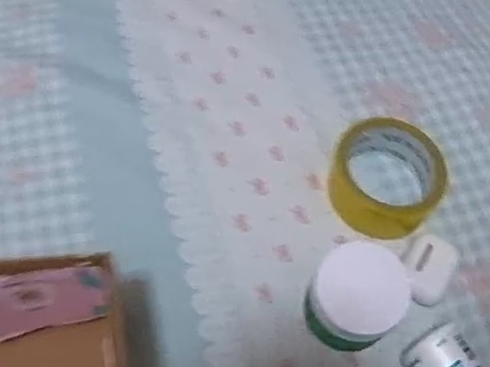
### If you measured both the white jar lid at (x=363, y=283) and the yellow tape roll, which would turn out narrower?
The white jar lid

### To get to the yellow tape roll, does the white jar lid need to travel up or down in the frame?
Up

